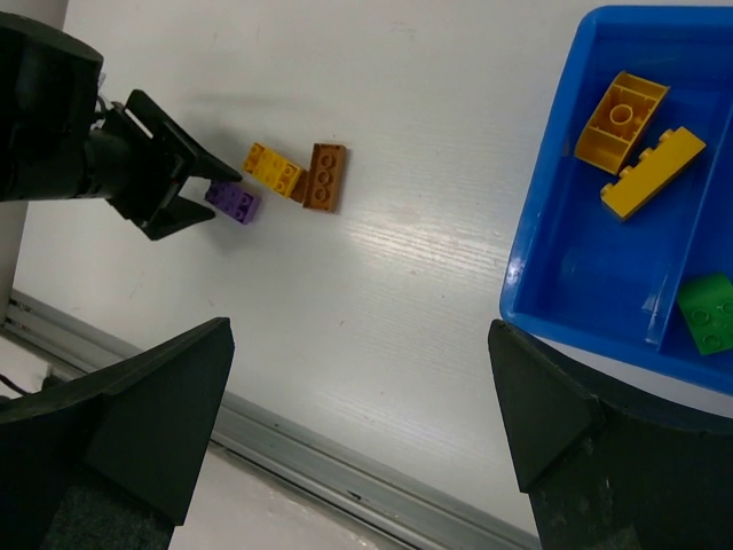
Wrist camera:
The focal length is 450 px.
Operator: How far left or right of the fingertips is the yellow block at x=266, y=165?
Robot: Roughly 4.0 inches to the left for the yellow block at x=266, y=165.
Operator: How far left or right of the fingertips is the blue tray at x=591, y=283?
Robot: Roughly 6.4 inches to the right for the blue tray at x=591, y=283.
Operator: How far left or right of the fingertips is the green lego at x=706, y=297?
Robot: Roughly 8.4 inches to the right for the green lego at x=706, y=297.
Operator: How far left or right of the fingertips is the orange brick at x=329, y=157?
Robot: Roughly 1.6 inches to the left for the orange brick at x=329, y=157.
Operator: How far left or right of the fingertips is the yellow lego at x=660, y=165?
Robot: Roughly 7.3 inches to the right for the yellow lego at x=660, y=165.
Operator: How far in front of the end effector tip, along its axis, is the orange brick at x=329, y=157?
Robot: Approximately 10.8 inches.
